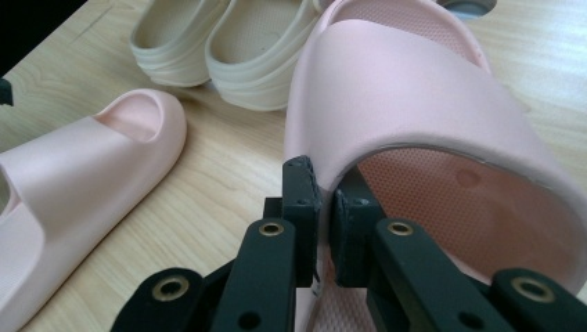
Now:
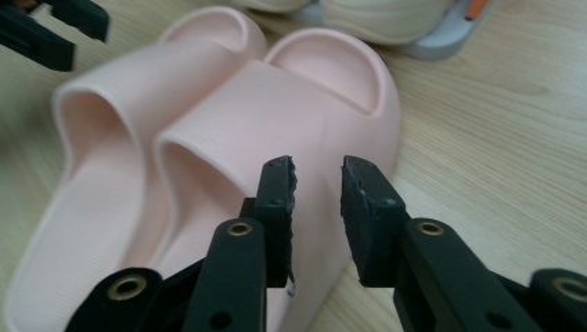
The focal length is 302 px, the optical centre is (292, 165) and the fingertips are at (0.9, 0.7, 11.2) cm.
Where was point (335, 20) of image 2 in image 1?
[226, 96]
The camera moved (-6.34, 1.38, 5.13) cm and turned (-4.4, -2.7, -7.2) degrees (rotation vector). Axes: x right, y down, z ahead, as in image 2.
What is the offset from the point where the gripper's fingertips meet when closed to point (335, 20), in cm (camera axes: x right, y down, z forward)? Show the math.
Same point in image 1: (226, 96)
Lens distortion: small
With the camera's turn undone = (226, 96) rotated by (4.4, 2.7, 7.2) degrees = (250, 65)
Shift in x = 250 - 335 = -85 px
Pixels from centre = 250 - 292 = -42 px
Depth = (focal length · move right - pixels from centre · move ahead) / shift = (302 · (-6.34) - (-42) · 5.13) / (-85) = (-1914.68 - (-215.46)) / (-85) = -1699.22 / (-85) = 20.0 cm
Right of the camera = (x - centre x) · depth / focal length = (335 - 292) · 20.0 / 302 = 2.8 cm
Down from the camera = (y - centre y) · depth / focal length = (20 - 165) · 20.0 / 302 = -9.6 cm
From the fingertips = (right, down, depth) - fingertips = (2.8, -9.6, 20.0) - (0.9, 0.7, 11.2) = (1.9, -10.3, 8.8) cm
Between the fingers? no
